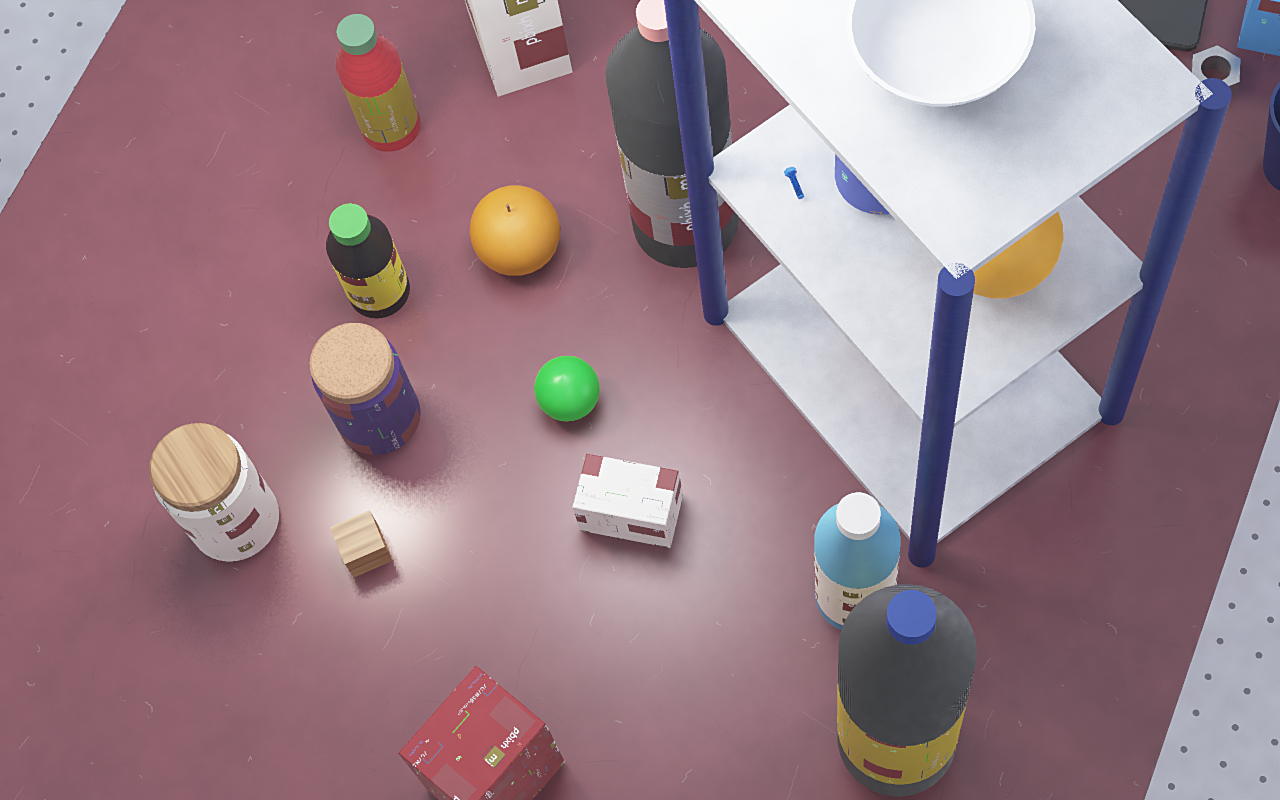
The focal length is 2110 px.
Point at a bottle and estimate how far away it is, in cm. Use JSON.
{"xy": [853, 555], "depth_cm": 146.9}
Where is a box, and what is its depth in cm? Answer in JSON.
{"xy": [628, 500], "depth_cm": 160.2}
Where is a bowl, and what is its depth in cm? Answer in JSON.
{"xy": [940, 46], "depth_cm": 123.8}
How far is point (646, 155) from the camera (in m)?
1.57
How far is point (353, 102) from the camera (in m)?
1.74
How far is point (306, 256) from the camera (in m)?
1.77
